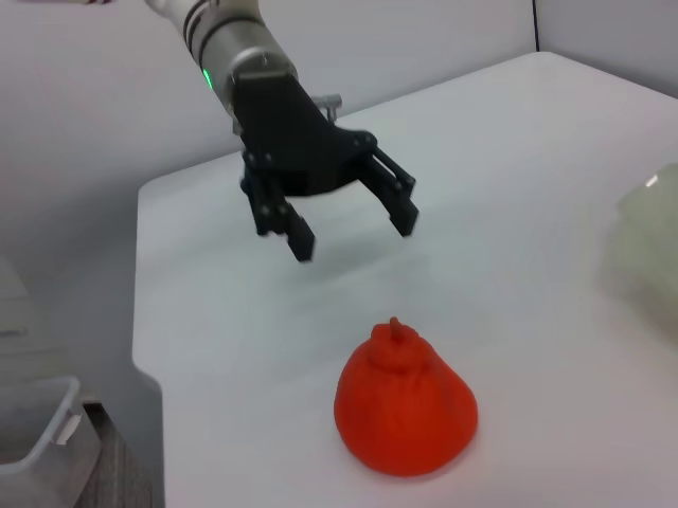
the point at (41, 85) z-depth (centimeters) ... 76.2
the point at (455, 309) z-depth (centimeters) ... 48.6
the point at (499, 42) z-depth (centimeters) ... 93.0
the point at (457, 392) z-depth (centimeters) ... 38.0
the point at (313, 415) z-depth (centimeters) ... 42.8
